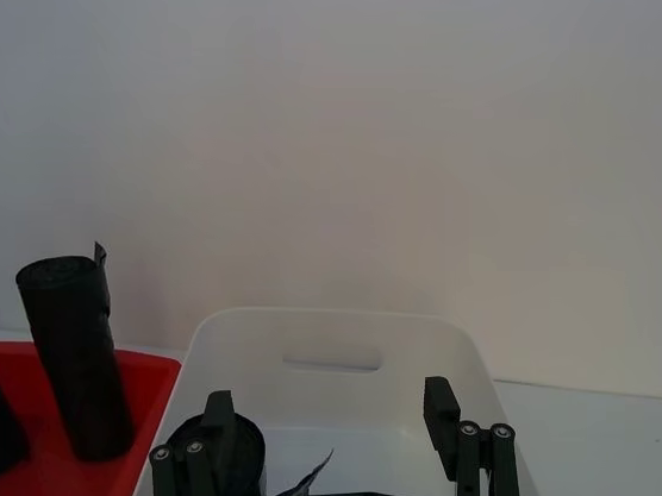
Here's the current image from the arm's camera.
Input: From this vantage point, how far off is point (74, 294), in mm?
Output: approximately 281 millimetres
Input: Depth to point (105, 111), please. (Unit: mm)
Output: approximately 351 millimetres
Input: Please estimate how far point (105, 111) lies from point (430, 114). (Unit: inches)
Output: approximately 9.6 inches
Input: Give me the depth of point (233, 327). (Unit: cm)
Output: approximately 34.6 centimetres
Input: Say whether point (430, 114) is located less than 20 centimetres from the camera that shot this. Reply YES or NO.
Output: NO
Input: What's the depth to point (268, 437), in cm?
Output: approximately 37.8 centimetres
